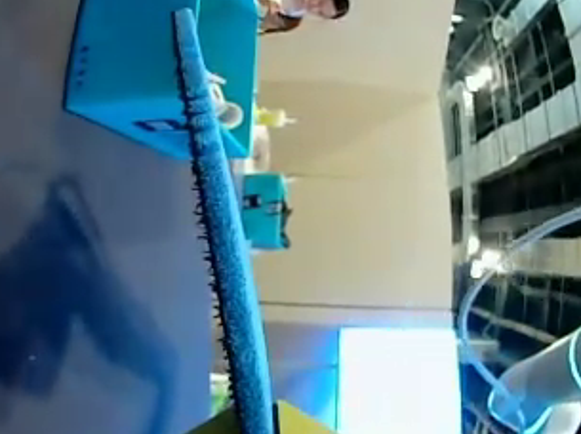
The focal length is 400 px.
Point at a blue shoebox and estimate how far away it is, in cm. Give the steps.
Location: (265, 210)
Edge pixels: (265, 174), (265, 248)
Span in the image = 248 - 174 = 74 px
Actual span ≈ 32.9 cm
Distance from the camera = focal length · actual span / span in the image = 400 · 32.9 / 74 = 177.8 cm
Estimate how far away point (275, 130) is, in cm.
258.5
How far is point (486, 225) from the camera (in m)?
6.015
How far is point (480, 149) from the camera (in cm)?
610.8
